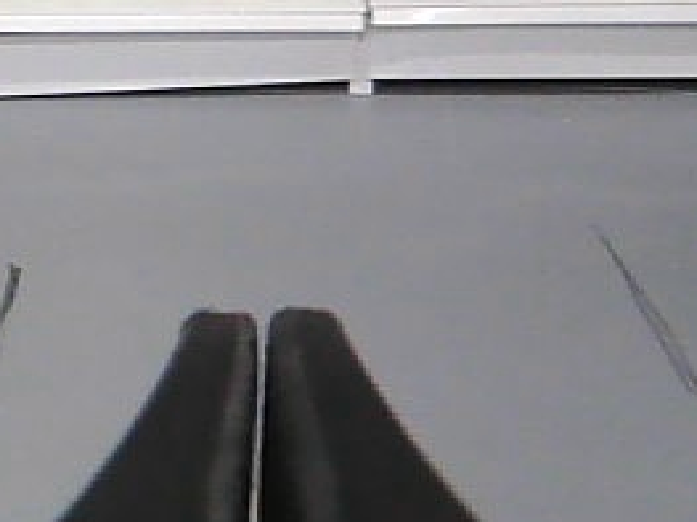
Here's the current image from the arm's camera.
the depth at the surface at (549, 157) (m)?
2.09

How much is the distance from the surface at (208, 372) to the surface at (459, 242) (m)?
1.85

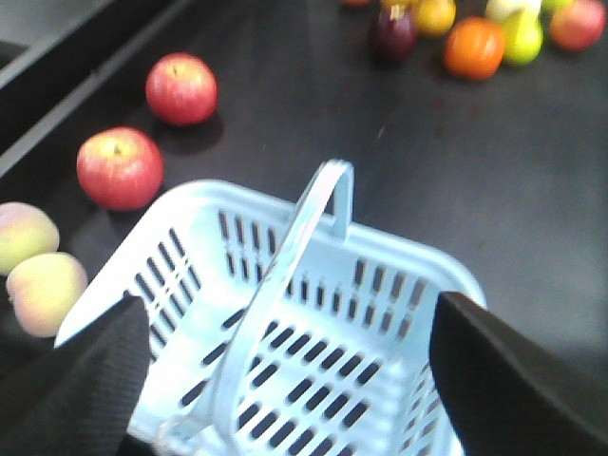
the depth at the handle at (286, 267) (m)?
0.25

How much is the distance from the apple at (119, 168) to the handle at (286, 267) (m)?
0.35

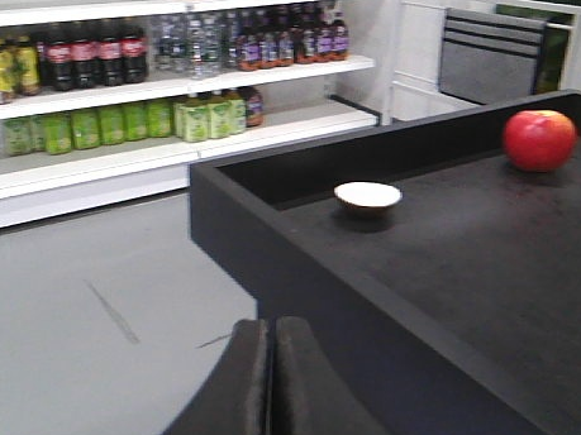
the depth at the black rimmed bench at (527, 281) (m)?
0.66

How much is the distance from the grey floor at (60, 357) to the black rimmed bench at (527, 281) (m)?
1.33

